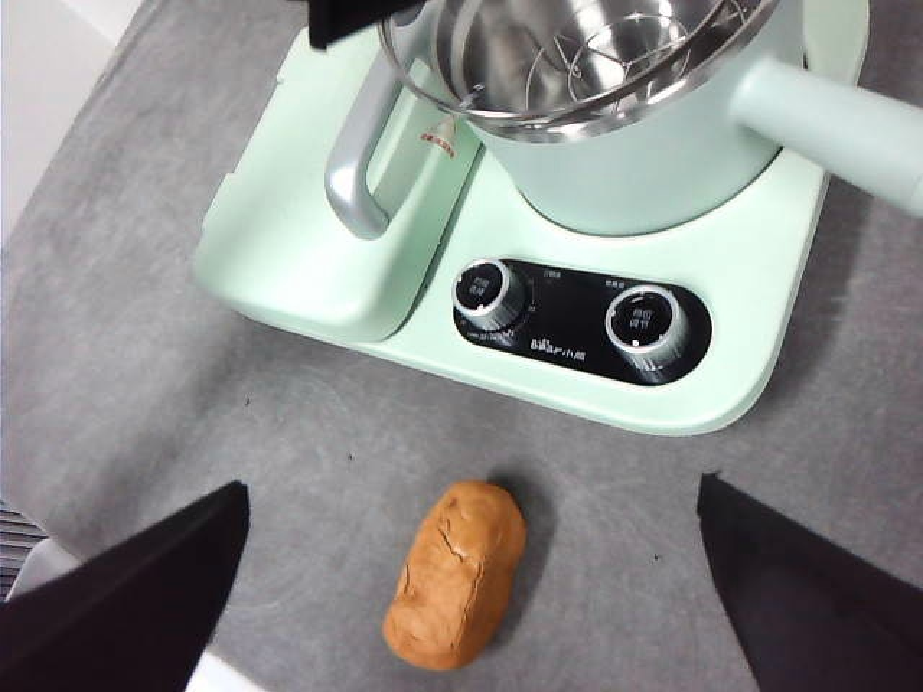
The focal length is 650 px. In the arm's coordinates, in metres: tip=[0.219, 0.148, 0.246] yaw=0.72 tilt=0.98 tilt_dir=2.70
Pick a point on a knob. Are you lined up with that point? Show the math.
Knob: at (488, 296)
Spot straight below the gripper: (721, 615)
Error right in the picture ≈ -0.069 m
Error up in the picture ≈ 0.141 m
Picture right, in the arm's axes = (cos(yaw), sin(yaw)) = (cos(0.72), sin(0.72)) = (0.752, 0.659)
Picture up, in the arm's axes = (-sin(yaw), cos(yaw)) = (-0.659, 0.752)
Move = error right × picture right + error up × picture up = -0.069 × (0.752, 0.659) + 0.141 × (-0.659, 0.752) = (-0.145, 0.061) m
New position = tip + move = (0.219, 0.148) + (-0.145, 0.061) = (0.074, 0.209) m
Length of the move = √((-0.145)² + 0.061²) = 0.157 m
Lined up (within 0.02 m)? 0.157 ≥ 0.02, so no
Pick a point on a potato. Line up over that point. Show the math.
Potato: at (447, 609)
Spot straight below the gripper: (721, 615)
Error right in the picture ≈ -0.112 m
Error up in the picture ≈ 0.003 m
Picture right, in the arm's axes = (cos(yaw), sin(yaw)) = (cos(0.72), sin(0.72)) = (0.752, 0.659)
Picture up, in the arm's axes = (-sin(yaw), cos(yaw)) = (-0.659, 0.752)
Move = error right × picture right + error up × picture up = -0.112 × (0.752, 0.659) + 0.003 × (-0.659, 0.752) = (-0.086, -0.072) m
New position = tip + move = (0.219, 0.148) + (-0.086, -0.072) = (0.133, 0.076) m
Length of the move = √((-0.086)² + (-0.072)²) = 0.112 m
Lined up to begin with (within 0.02 m)? 0.112 ≥ 0.02, so no
